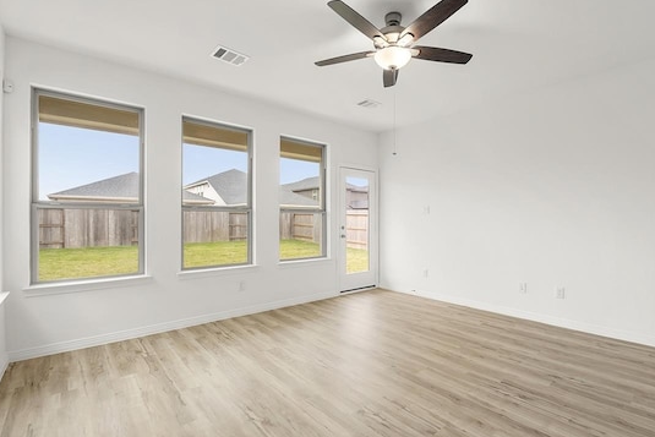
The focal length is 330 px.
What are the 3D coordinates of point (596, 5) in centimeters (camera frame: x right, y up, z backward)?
(198, 157, -231)

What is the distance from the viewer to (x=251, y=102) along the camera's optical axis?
14.8ft

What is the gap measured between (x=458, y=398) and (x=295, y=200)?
3.50 m

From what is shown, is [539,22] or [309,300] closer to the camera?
[539,22]

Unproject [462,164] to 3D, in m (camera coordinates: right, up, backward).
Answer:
(1.99, 0.79, -4.77)

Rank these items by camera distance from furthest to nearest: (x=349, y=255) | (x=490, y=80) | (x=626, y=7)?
(x=349, y=255)
(x=490, y=80)
(x=626, y=7)

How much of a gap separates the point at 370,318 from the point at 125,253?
113 inches

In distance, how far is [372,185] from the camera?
5926 millimetres

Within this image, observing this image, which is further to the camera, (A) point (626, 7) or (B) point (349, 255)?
(B) point (349, 255)

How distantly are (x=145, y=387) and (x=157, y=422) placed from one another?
543 millimetres

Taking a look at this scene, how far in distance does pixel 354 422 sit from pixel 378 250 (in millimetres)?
4071

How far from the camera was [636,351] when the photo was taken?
2.97 meters

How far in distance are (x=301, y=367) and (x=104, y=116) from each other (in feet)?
10.6

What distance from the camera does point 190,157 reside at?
4197 millimetres

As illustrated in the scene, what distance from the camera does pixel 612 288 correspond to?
3363 millimetres

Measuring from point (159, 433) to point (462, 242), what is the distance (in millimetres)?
4101

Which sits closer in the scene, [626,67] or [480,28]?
[480,28]

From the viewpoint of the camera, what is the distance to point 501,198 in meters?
4.32

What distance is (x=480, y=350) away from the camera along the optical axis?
3.10m

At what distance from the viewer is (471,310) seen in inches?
175

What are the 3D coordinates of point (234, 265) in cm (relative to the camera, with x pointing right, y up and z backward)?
(-119, -61, -446)

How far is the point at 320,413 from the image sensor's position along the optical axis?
7.19 feet

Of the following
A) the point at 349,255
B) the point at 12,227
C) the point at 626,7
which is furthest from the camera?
the point at 349,255
